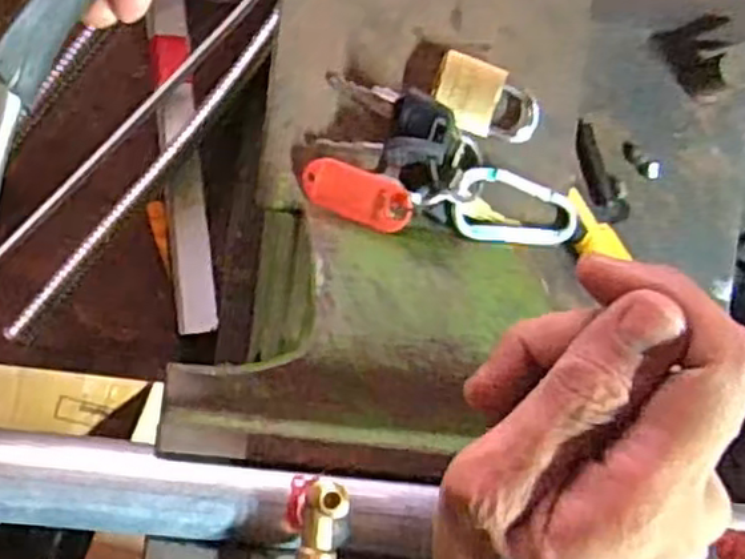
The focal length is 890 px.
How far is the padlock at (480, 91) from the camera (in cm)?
37.6
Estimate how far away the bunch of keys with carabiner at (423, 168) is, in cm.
37.1
